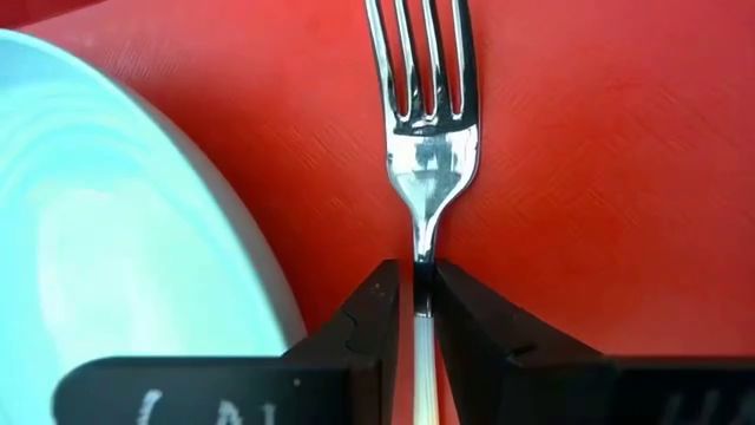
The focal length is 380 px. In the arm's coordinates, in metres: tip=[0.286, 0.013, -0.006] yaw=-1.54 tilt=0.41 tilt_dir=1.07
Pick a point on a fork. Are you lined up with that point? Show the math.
Fork: at (433, 130)
Where the gripper would land: (416, 282)
Gap right in the picture ≈ 0.005 m
Gap up in the picture ≈ 0.042 m
Picture right, in the arm's axes = (cos(yaw), sin(yaw)) = (cos(-1.54), sin(-1.54)) = (0.031, -1.000)
Picture up, in the arm's axes = (-sin(yaw), cos(yaw)) = (1.000, 0.031)
Move = gap right × picture right + gap up × picture up = 0.005 × (0.031, -1.000) + 0.042 × (1.000, 0.031) = (0.042, -0.004) m
Goal = tip + move = (0.286, 0.013) + (0.042, -0.004) = (0.328, 0.009) m
Length of the move = √(0.042² + (-0.004)²) = 0.042 m
Lined up (within 0.02 m)? 0.042 ≥ 0.02, so no
